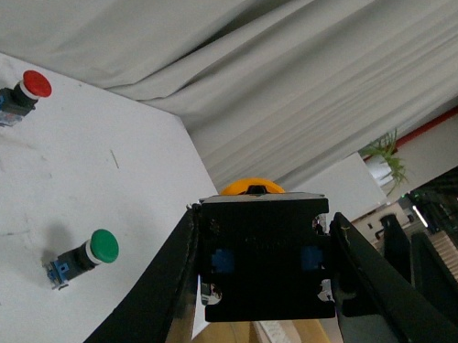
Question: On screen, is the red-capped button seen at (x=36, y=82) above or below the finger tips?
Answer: Above

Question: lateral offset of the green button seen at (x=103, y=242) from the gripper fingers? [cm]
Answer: Left by 13.9 cm

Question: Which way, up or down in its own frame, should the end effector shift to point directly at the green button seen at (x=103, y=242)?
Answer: Down

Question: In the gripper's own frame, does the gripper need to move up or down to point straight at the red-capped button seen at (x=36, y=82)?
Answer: Down

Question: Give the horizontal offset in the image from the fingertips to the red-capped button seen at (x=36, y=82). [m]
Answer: Left by 0.234 m

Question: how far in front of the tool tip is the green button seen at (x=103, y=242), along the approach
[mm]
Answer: 200 mm

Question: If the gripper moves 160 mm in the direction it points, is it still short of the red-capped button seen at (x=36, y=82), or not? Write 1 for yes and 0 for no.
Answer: 1

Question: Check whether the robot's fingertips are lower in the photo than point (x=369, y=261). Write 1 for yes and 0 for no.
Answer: 0

